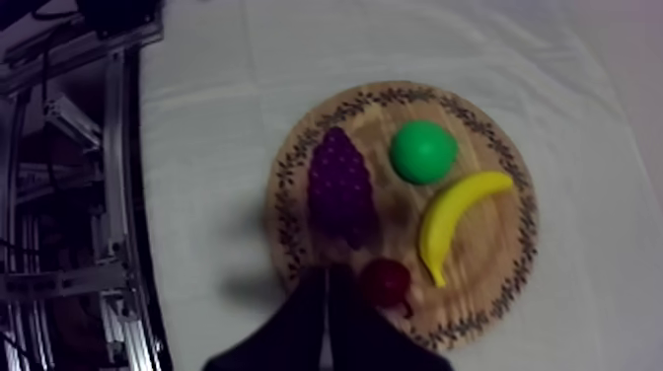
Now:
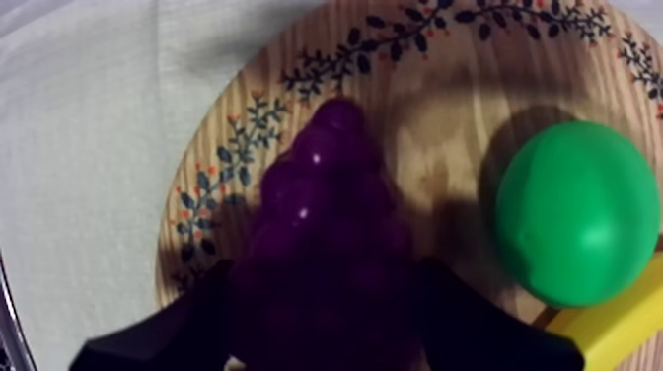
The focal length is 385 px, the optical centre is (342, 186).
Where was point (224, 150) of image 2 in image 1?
[296, 146]
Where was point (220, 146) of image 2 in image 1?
[294, 145]
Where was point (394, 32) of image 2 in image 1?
[352, 107]
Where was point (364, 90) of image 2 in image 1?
[344, 126]
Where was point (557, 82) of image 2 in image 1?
[414, 117]
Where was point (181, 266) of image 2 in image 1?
[278, 190]
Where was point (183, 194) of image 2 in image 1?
[280, 162]
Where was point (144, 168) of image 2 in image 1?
[257, 158]
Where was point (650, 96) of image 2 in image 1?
[457, 116]
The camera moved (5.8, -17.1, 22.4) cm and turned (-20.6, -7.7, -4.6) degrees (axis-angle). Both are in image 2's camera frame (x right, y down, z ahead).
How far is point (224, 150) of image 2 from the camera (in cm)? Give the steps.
Same point in image 1: (296, 146)
Lens distortion: small
Without the rotation = (296, 146) rotated by (20.6, 7.7, 4.6) degrees = (356, -7)
Disparity in y = -7 - 150 = -157 px
Pixels from centre = -7 - 186 = -193 px
Depth = (focal length * move down - pixels from centre * move ahead) / disparity = (385 * (-17.1) - (-193) * 22.4) / (-157) = (-6583.5 - (-4323.2)) / (-157) = -2260.3 / (-157) = 14.4 cm
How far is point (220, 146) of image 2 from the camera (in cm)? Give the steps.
Same point in image 1: (294, 145)
Lens distortion: small
Without the rotation = (294, 145) rotated by (20.6, 7.7, 4.6) degrees = (354, -9)
Disparity in y = -9 - 146 = -155 px
Pixels from centre = -9 - 186 = -195 px
Depth = (focal length * move down - pixels from centre * move ahead) / disparity = (385 * (-17.1) - (-195) * 22.4) / (-155) = (-6583.5 - (-4368)) / (-155) = -2215.5 / (-155) = 14.3 cm
